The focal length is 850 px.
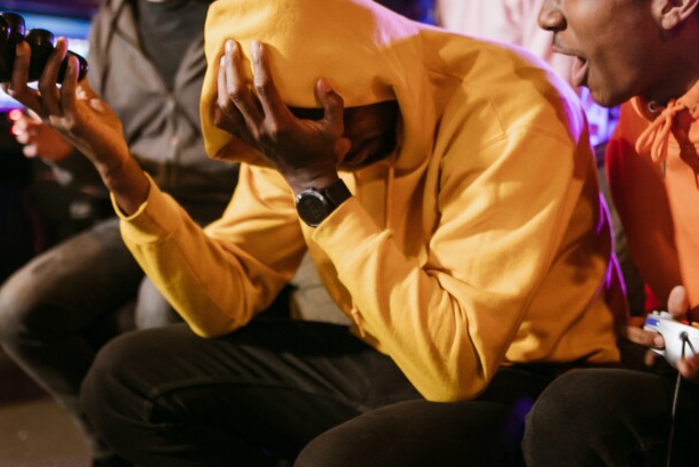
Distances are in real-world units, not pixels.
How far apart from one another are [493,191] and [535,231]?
75mm

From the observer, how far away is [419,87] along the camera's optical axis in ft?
3.85

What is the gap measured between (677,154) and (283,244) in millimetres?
669

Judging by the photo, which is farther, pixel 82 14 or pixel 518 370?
pixel 82 14

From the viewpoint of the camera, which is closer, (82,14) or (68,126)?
(68,126)

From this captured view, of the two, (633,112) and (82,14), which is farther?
(82,14)

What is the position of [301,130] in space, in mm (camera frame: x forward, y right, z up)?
(1077, -61, 131)

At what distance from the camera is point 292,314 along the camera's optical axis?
1737mm

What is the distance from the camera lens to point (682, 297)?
0.90 m

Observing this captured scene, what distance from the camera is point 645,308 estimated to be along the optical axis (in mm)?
1498

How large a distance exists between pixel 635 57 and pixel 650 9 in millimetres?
66

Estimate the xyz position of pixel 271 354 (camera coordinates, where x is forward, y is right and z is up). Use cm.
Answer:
(138, -12, -19)

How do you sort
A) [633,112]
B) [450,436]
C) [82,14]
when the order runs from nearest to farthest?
[450,436] < [633,112] < [82,14]

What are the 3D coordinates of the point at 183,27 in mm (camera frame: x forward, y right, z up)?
(2050, -405, 500)

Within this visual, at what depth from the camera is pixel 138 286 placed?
6.44 feet

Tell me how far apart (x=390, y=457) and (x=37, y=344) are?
108 centimetres

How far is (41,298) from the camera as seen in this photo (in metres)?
1.82

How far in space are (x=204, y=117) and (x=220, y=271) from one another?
0.95 feet

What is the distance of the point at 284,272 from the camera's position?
151 cm

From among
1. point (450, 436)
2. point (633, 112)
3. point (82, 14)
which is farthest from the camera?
point (82, 14)

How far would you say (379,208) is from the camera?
1276 millimetres

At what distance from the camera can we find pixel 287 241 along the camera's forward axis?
1491mm

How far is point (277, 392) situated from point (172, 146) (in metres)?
0.79
